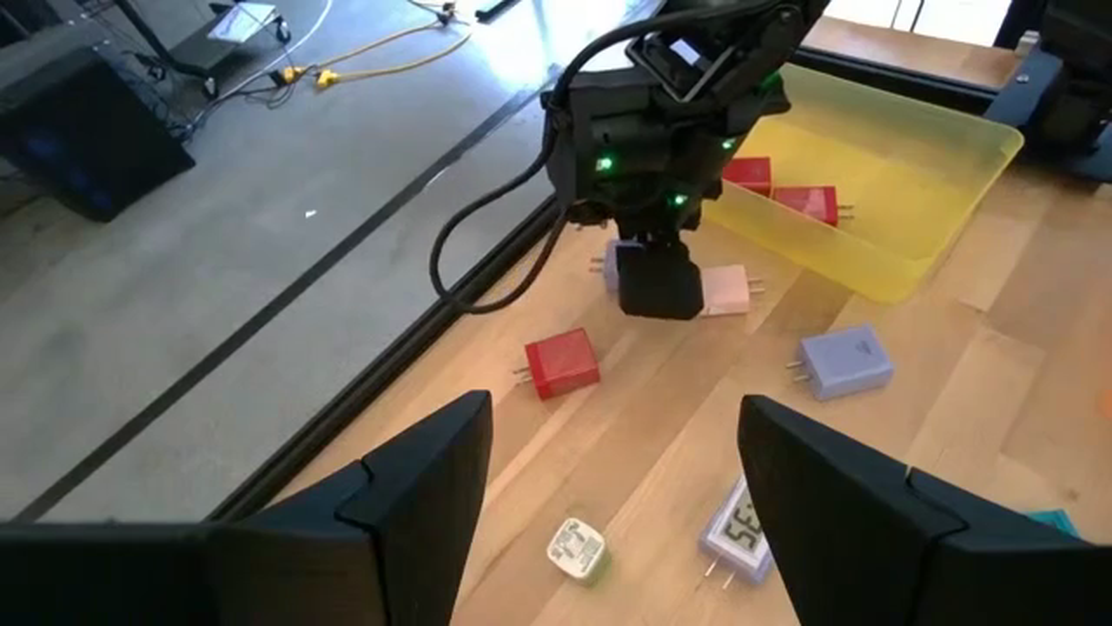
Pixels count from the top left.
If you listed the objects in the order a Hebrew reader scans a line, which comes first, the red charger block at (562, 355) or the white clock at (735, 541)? The white clock
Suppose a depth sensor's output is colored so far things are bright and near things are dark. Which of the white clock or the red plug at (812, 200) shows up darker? The white clock
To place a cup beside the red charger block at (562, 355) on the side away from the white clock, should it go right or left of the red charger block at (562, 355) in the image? Left
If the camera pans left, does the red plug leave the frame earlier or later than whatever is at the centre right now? Earlier
